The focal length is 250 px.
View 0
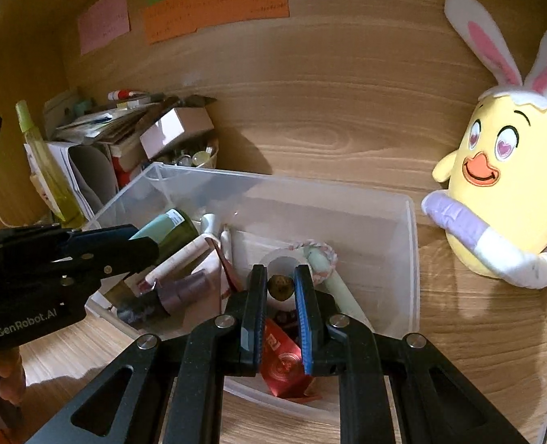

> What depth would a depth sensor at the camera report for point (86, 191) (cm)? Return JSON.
{"result_cm": 25.3}
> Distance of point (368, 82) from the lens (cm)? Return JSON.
{"result_cm": 23.1}
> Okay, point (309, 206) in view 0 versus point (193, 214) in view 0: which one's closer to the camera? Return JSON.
{"result": "point (309, 206) in view 0"}
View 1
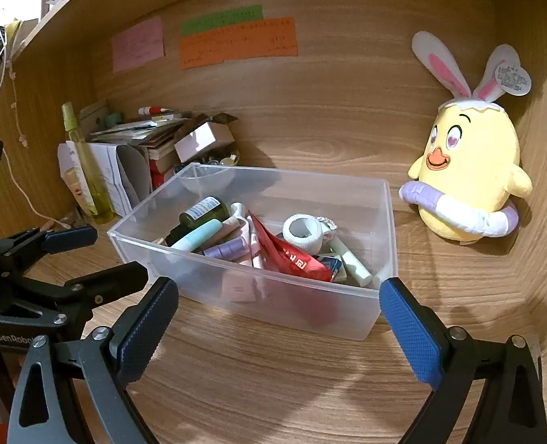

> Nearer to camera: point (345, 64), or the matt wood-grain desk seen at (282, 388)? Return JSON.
{"result": "matt wood-grain desk seen at (282, 388)"}
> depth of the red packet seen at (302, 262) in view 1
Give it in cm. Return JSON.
{"result_cm": 20.1}
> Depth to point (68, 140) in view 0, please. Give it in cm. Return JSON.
{"result_cm": 23.1}
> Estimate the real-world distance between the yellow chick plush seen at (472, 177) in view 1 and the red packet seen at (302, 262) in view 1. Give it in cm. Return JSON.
{"result_cm": 19.8}
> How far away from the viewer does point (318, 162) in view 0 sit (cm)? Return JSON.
{"result_cm": 31.9}
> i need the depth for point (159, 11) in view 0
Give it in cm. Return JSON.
{"result_cm": 22.2}
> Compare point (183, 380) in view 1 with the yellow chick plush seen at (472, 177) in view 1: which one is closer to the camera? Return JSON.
{"result": "point (183, 380) in view 1"}
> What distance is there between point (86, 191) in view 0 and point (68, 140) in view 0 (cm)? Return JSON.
{"result_cm": 7.5}
